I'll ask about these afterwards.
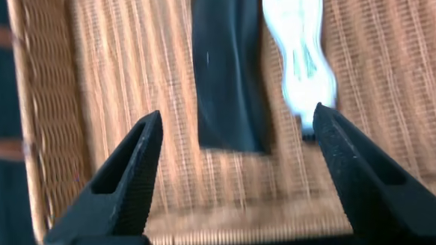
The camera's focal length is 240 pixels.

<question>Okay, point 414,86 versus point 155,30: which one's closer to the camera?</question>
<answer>Point 414,86</answer>
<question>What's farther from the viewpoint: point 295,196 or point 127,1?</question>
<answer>Point 127,1</answer>
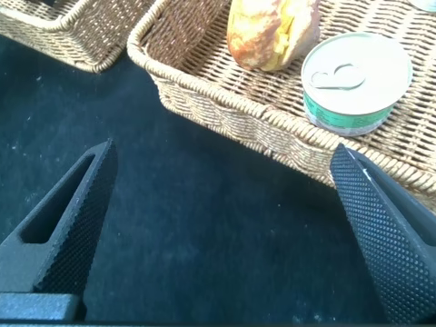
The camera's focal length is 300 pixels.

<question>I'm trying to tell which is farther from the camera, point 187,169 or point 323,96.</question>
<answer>Point 187,169</answer>
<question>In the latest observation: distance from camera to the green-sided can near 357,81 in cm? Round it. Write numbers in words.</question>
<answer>Twenty centimetres</answer>
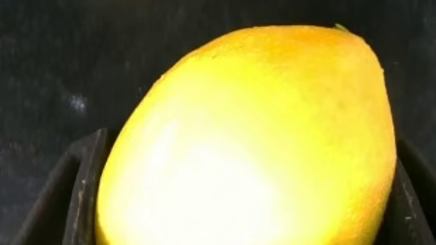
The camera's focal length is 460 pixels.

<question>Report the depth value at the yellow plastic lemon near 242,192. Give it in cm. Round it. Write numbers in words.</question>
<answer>Eight centimetres</answer>
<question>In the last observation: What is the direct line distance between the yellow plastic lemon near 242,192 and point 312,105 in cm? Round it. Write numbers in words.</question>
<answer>Two centimetres</answer>
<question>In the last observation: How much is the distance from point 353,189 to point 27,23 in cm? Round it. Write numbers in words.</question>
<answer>Nine centimetres</answer>
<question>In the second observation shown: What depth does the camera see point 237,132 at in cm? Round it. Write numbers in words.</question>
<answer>Twenty-four centimetres</answer>
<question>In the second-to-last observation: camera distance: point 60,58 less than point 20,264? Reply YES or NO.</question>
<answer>NO</answer>
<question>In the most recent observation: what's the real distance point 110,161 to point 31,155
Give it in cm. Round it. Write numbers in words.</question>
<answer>Four centimetres</answer>
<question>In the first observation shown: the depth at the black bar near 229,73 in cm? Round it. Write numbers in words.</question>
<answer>Twenty-three centimetres</answer>
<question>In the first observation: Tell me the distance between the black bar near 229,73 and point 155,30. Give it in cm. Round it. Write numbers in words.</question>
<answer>Ten centimetres</answer>
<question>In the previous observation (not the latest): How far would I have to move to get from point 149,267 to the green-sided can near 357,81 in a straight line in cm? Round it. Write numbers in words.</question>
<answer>Twenty centimetres</answer>
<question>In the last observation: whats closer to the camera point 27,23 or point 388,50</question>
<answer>Point 27,23</answer>
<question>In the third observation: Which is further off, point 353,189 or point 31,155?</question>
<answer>Point 31,155</answer>
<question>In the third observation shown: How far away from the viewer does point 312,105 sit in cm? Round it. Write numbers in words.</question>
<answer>Nine centimetres</answer>
